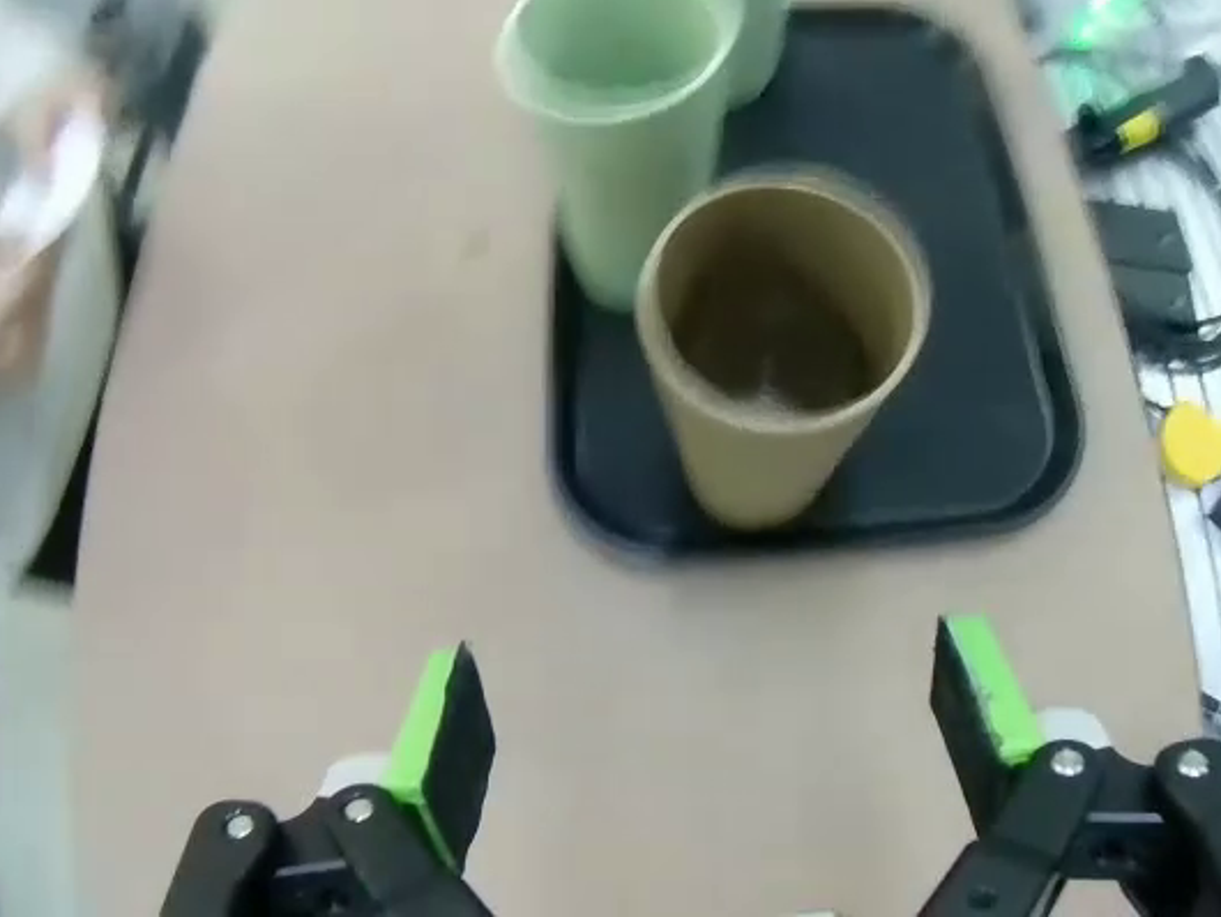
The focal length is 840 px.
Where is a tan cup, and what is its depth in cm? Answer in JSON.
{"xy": [782, 300], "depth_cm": 34.5}
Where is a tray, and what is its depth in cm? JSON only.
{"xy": [878, 97], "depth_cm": 48.4}
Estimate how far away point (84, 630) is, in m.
0.345
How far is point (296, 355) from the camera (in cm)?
41.3
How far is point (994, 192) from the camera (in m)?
0.456
